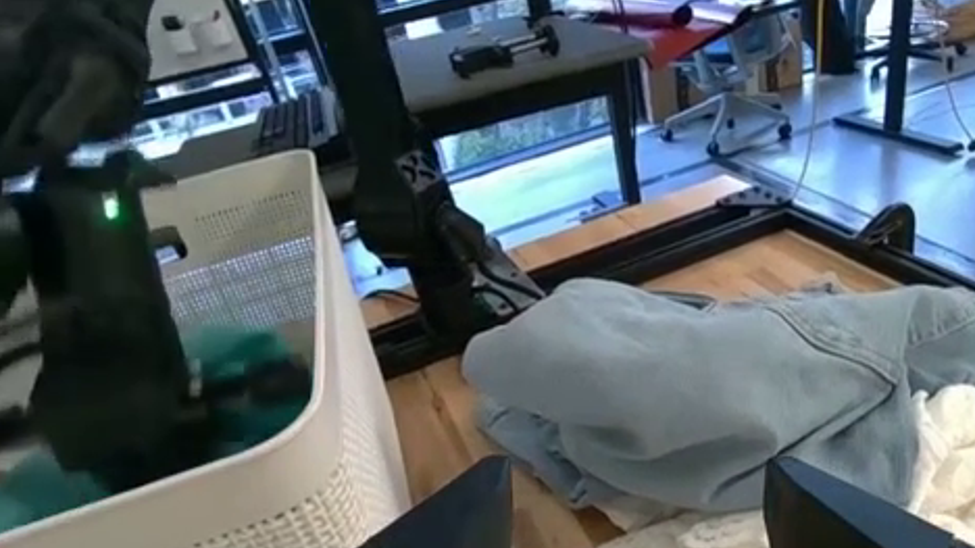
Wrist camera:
Left/right direction to push the teal garment at [38, 492] to the pale blue garment at [648, 394]: right.
Vertical direction in the photo, the pale blue garment at [648, 394] to the teal garment at [38, 492]: down.
